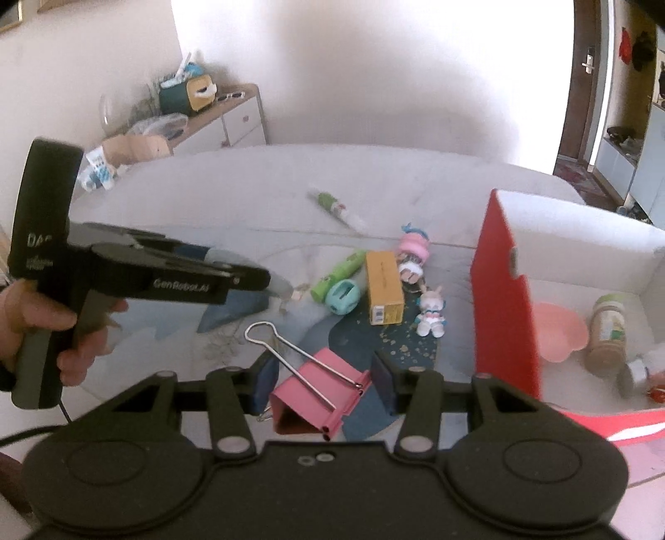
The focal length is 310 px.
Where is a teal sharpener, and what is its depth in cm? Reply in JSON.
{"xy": [341, 297], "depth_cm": 29.6}
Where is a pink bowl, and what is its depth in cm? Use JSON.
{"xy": [559, 330], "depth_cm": 22.2}
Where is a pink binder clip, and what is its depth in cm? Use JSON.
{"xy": [306, 397], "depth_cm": 12.3}
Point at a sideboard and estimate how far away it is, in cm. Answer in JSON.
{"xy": [233, 120], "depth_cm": 94.8}
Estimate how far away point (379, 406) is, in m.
0.232
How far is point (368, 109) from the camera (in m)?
1.041
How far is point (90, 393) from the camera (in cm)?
25.4
